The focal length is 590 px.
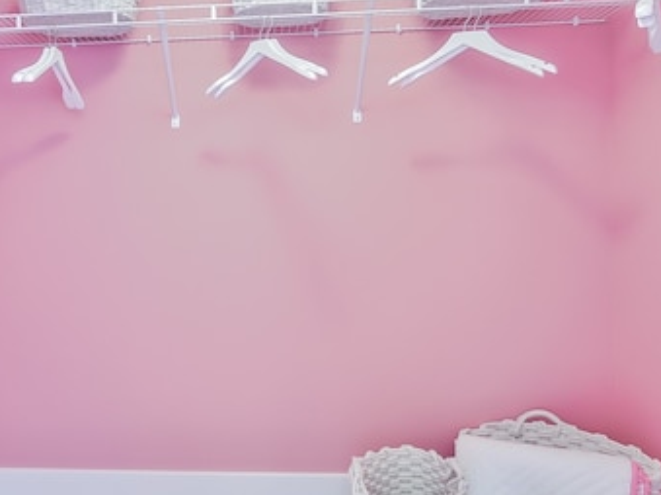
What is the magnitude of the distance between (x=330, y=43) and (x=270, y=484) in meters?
1.51

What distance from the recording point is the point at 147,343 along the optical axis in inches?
78.2

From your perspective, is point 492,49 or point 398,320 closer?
point 492,49

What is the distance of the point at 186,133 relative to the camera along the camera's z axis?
194 cm

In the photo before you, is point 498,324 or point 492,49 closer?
point 492,49

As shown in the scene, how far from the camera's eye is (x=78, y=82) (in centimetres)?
188

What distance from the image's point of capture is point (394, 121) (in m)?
2.03

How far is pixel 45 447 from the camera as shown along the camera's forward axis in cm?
197

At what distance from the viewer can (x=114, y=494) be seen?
199cm

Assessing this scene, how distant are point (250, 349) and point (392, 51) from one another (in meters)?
1.12

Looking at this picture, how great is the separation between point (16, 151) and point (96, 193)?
0.33 metres

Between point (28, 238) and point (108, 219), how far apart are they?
0.30 metres

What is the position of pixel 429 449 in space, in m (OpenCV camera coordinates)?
(0.31, 0.67, 2.12)

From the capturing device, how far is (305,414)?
6.79ft

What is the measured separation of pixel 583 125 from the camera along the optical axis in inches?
83.4

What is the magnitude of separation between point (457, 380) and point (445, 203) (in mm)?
597

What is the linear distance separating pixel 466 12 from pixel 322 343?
45.0 inches

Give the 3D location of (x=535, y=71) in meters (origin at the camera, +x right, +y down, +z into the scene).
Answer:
(0.51, -0.46, 1.63)

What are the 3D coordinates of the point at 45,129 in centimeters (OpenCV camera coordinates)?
(-99, -41, 188)

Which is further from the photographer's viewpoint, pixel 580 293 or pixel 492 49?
pixel 580 293

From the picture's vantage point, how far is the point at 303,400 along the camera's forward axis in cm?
207
